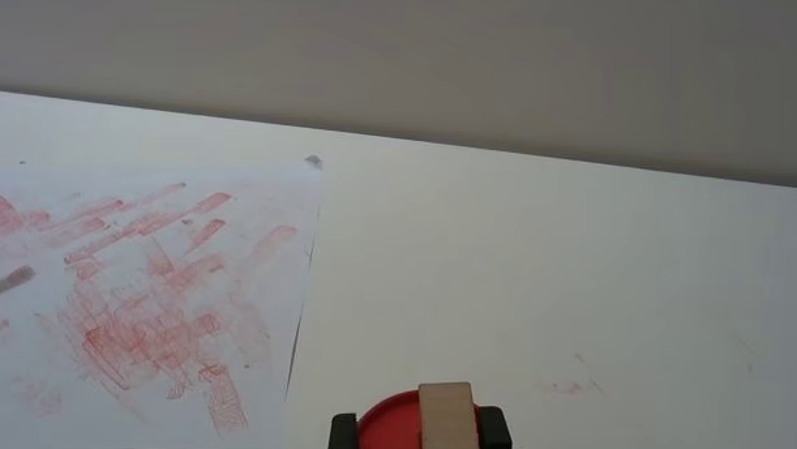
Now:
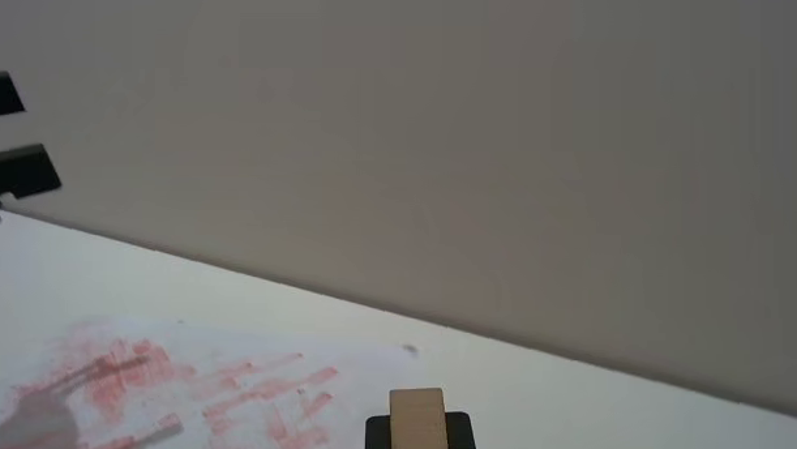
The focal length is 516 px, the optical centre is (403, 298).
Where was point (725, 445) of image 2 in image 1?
[671, 215]
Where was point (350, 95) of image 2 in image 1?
out of view
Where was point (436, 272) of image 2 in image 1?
[334, 66]
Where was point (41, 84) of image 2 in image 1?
out of view
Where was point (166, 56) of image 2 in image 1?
out of view
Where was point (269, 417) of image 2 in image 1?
[149, 253]
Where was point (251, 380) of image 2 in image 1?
[122, 217]
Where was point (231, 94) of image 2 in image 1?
out of view
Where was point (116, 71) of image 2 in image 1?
out of view
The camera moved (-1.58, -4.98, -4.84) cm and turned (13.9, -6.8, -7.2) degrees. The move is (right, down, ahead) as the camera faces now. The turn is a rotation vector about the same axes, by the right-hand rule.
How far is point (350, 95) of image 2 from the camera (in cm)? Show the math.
In image 1: out of view, so can't triangulate
Estimated depth ~ 37.7 cm
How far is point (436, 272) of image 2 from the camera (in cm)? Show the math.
In image 1: (334, 66)
Lens distortion: small
With the camera's turn undone = (334, 66) rotated by (-13.9, 6.8, 7.2) degrees = (418, 202)
Shift in y = 202 - 272 = -70 px
Pixels from centre = 202 - 298 = -96 px
Depth = (focal length * move down - pixels from centre * move ahead) / shift = (516 * (-4.98) - (-96) * (-4.84)) / (-70) = (-2569.68 - 464.64) / (-70) = -3034.32 / (-70) = 43.3 cm
